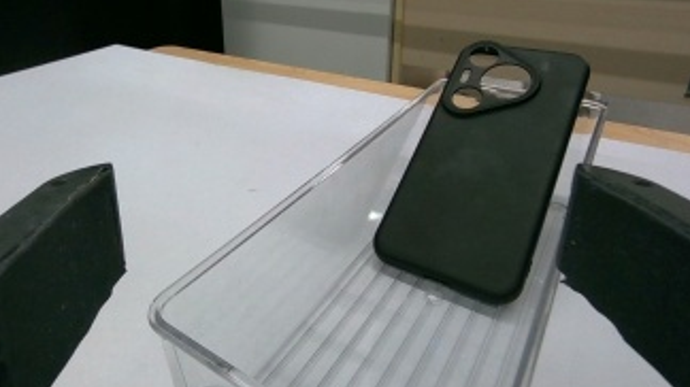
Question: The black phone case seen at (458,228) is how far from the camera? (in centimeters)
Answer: About 24.0 centimeters.

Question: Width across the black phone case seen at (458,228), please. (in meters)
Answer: My estimate is 0.073 meters.

